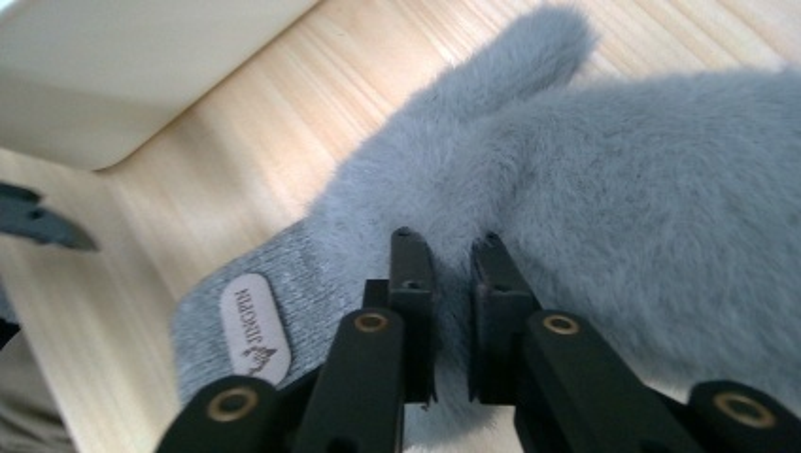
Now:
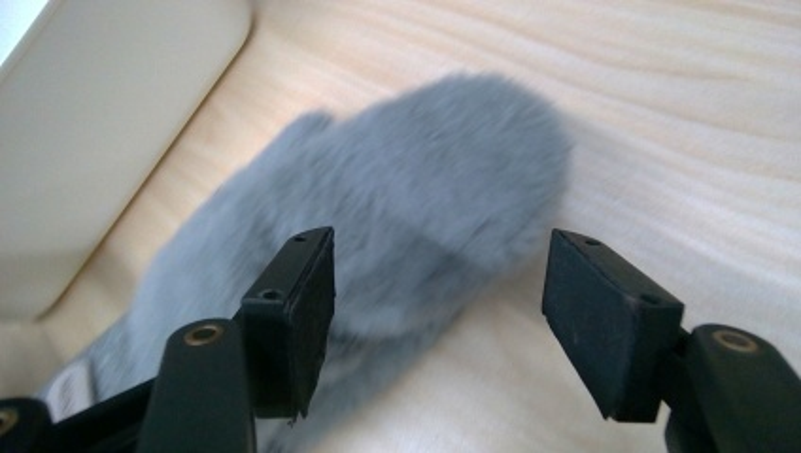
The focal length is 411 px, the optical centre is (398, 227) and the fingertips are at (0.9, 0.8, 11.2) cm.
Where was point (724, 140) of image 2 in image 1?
out of view
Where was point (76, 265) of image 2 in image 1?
[159, 123]
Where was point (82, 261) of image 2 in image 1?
[167, 120]
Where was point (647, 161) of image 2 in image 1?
out of view
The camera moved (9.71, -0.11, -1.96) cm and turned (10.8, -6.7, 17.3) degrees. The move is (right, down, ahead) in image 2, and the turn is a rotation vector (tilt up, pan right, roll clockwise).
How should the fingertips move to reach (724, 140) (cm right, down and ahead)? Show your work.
Match in image 1: out of view, so can't triangulate
Depth ≈ 15.1 cm
Right of the camera ≈ 12.1 cm
Down from the camera ≈ -3.3 cm
From the fingertips = (right, down, depth) − fingertips = (12.1, -3.3, 15.1) − (0.9, 0.8, 11.2) = (11.2, -4.1, 3.9) cm
Would the fingertips close on that exact spot? no
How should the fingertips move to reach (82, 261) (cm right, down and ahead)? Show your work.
Match in image 1: (167, 120)
Lens distortion: small
With the camera's turn undone = (167, 120) rotated by (-10.8, 6.7, -17.3) degrees = (221, 263)
Shift in x = 221 − 82 = 139 px
Pixels from centre = 221 − 398 = -177 px
Depth = (focal length × move right − pixels from centre × move ahead) / shift = (411 × 9.71 − (-177) × (-1.96)) / 139 = (3990.81 − 346.92) / 139 = 3643.89 / 139 = 26.2 cm
Right of the camera ≈ -20.4 cm
Down from the camera ≈ 2.2 cm
From the fingertips = (right, down, depth) − fingertips = (-20.4, 2.2, 26.2) − (0.9, 0.8, 11.2) = (-21.3, 1.4, 15.0) cm
Would the fingertips close on that exact spot? no
